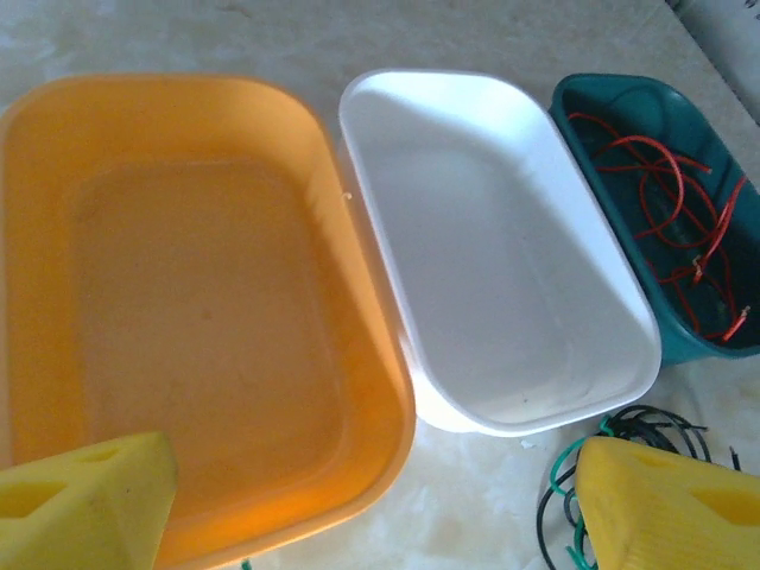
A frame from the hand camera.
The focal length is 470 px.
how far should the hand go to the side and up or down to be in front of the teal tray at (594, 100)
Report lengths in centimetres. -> right by 18.9 centimeters, up by 4.3 centimeters
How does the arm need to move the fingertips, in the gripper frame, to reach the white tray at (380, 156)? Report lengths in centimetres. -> right by 0.3 centimeters, up by 0.6 centimeters, forward by 29.6 centimeters
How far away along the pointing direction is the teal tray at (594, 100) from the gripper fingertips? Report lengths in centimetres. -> 36.4 centimeters
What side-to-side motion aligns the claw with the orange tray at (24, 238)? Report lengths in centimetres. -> left by 16.6 centimeters
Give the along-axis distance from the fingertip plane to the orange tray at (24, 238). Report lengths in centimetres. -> 13.6 centimeters
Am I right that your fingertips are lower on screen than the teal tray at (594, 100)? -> yes
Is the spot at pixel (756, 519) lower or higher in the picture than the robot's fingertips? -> lower
